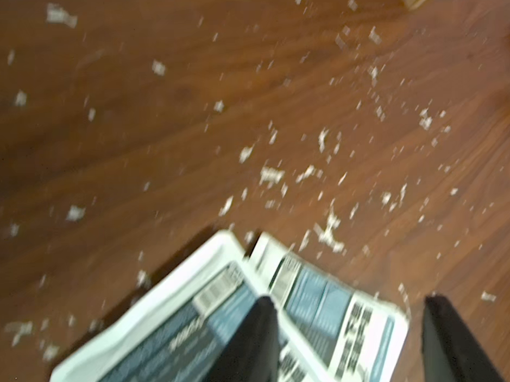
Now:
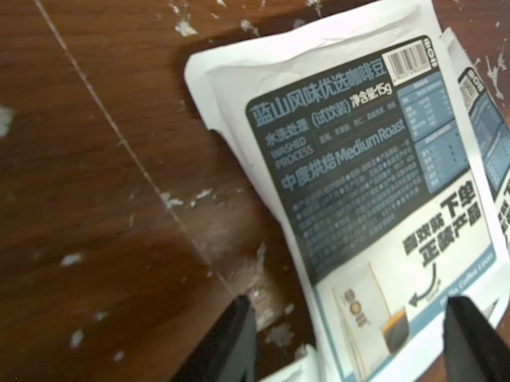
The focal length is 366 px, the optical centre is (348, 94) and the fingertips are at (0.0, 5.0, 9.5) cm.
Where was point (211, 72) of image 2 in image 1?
[68, 375]
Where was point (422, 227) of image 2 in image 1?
out of view
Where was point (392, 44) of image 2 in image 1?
[201, 286]
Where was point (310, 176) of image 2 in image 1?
out of view
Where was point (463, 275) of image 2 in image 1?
out of view
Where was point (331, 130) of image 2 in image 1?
[156, 375]
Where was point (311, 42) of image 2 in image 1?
[138, 316]
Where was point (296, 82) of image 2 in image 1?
[127, 353]
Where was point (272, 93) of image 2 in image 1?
[111, 370]
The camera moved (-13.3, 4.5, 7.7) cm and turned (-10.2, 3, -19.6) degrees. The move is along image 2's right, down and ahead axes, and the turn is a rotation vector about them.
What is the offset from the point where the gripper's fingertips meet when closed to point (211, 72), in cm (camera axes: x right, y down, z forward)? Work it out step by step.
In image 1: (68, 375)
Lens distortion: small
Corrected for the turn = (68, 375) rotated by (10.2, -3, 19.6) degrees = (-2, 191)
Disparity in x = -2 - 211 = -213 px
Pixels from centre = -2 - 348 = -350 px
Depth = (focal length × move right - pixels from centre × move ahead) / disparity = (366 × (-13.3) - (-350) × 7.7) / (-213) = (-4867.8 - (-2695)) / (-213) = -2172.8 / (-213) = 10.2 cm
Right of the camera = (x - centre x) × depth / focal length = (211 - 348) × 10.2 / 366 = -3.8 cm
Down from the camera = (y - centre y) × depth / focal length = (72 - 94) × 10.2 / 366 = -0.6 cm
From the fingertips = (right, down, depth) - fingertips = (-3.8, -0.6, 10.2) - (0.0, 5.0, 9.5) = (-3.8, -5.6, 0.7) cm
Between the fingers? no
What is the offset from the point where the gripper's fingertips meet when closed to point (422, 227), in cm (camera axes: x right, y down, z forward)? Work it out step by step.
In image 1: out of view, so can't triangulate
Estimated depth ≈ 13.3 cm
Right of the camera ≈ 2.7 cm
Down from the camera ≈ 4.5 cm
From the fingertips = (right, down, depth) - fingertips = (2.7, 4.5, 13.3) - (0.0, 5.0, 9.5) = (2.7, -0.5, 3.8) cm
Between the fingers? no
